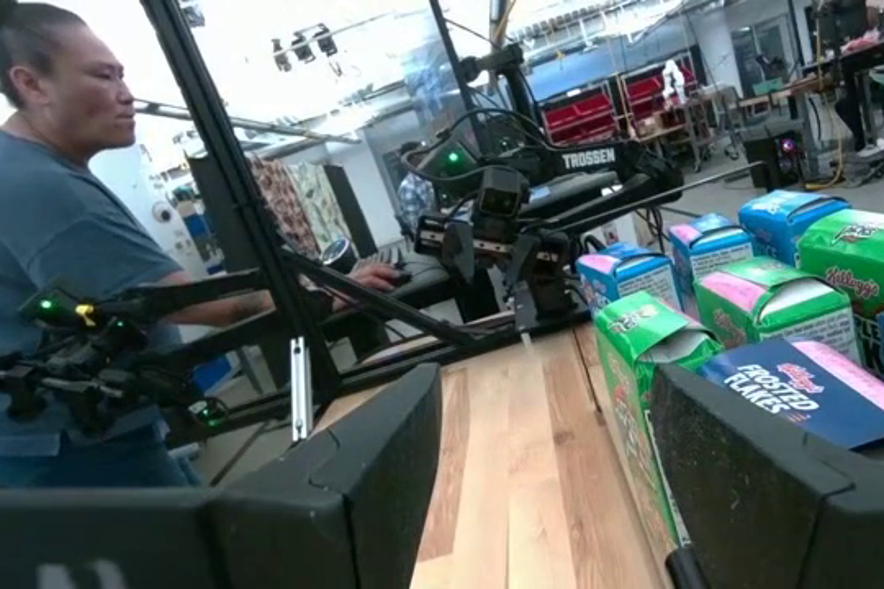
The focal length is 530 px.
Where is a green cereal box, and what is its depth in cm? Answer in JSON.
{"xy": [763, 301], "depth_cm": 22.8}
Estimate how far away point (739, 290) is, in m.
0.25
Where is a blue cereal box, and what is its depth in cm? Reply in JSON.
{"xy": [778, 215], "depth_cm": 32.4}
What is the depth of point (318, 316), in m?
0.67
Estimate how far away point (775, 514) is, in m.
0.07
